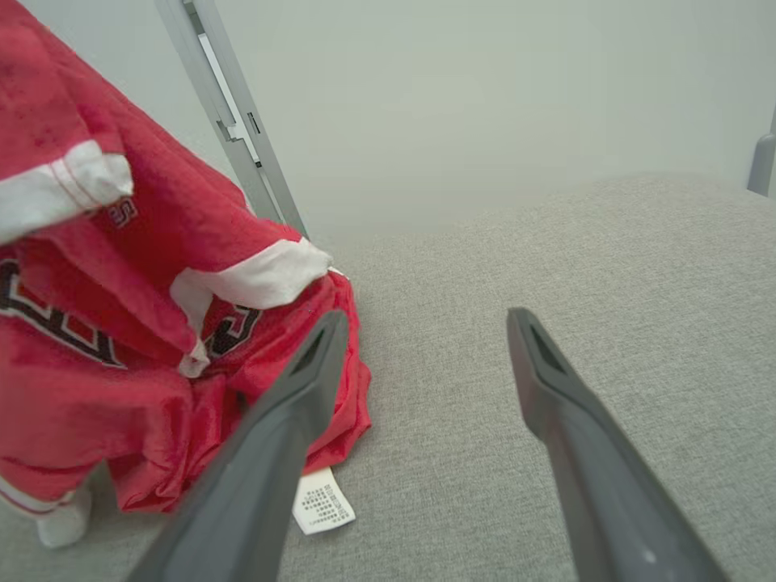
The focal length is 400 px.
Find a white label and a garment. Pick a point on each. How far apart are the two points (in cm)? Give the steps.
White label: at (324, 512), depth: about 18.7 cm
Garment: at (101, 269), depth: about 17.3 cm
Difference in the image plane: about 14.8 cm
Depth difference = 18.7 - 17.3 = 1.4 cm
Total distance = sqrt(difference in the image plane^2 + depth difference^2) = sqrt(14.8^2 + 1.4^2) = 14.9 cm
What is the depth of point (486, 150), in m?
0.725
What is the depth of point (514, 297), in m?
0.294
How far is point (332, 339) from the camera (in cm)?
9.6
